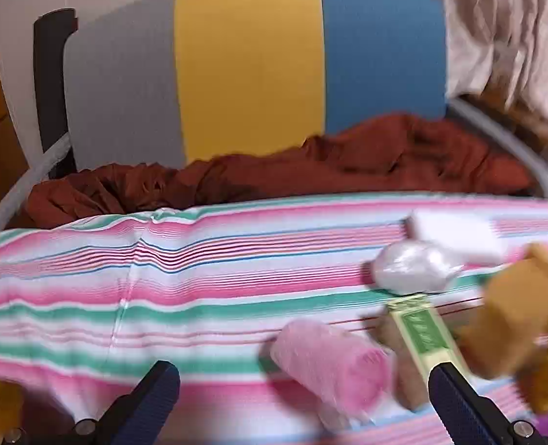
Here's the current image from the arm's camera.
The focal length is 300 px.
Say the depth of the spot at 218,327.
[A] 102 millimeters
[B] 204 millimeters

B

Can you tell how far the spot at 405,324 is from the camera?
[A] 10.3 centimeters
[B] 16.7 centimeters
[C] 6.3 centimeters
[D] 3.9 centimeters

B

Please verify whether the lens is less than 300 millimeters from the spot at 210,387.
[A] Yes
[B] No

A

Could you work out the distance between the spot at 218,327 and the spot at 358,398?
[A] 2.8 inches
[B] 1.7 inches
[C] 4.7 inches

C

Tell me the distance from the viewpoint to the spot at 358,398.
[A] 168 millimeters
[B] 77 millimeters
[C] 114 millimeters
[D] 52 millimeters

C

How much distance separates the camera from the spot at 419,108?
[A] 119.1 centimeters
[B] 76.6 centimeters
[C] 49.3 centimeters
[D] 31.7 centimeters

B

